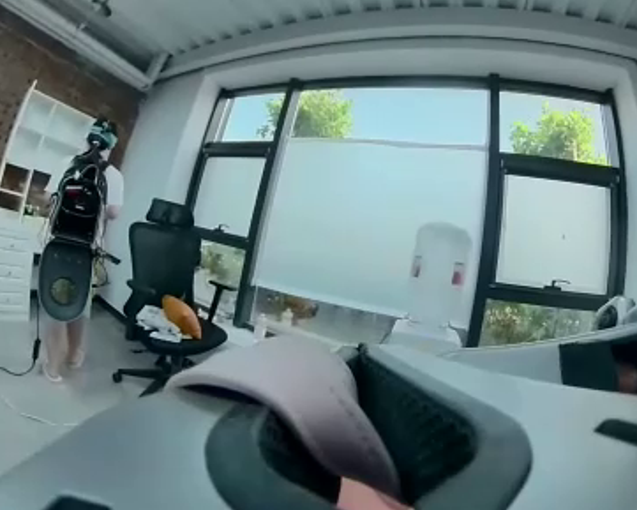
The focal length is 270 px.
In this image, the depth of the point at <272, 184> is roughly 2.23m.
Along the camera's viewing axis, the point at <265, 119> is 2.44m out.
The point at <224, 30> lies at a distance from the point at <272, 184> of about 1.60m.
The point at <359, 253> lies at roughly 1.92m from the camera.
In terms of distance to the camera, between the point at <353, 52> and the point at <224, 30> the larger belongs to the point at <224, 30>.
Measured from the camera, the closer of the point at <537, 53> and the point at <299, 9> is the point at <537, 53>.
